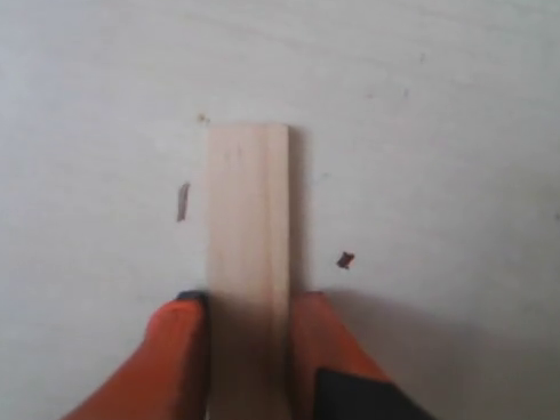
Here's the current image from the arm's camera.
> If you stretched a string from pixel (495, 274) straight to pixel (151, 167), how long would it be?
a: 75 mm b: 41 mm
a
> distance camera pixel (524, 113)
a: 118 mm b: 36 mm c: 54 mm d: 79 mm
a
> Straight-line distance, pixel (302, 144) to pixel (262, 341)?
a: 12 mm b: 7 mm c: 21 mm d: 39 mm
d
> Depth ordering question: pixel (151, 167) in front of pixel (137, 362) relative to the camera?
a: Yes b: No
b
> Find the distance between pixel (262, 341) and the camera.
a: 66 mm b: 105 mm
b
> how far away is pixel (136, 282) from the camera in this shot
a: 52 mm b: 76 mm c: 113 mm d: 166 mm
c
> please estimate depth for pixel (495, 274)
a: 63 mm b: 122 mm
b
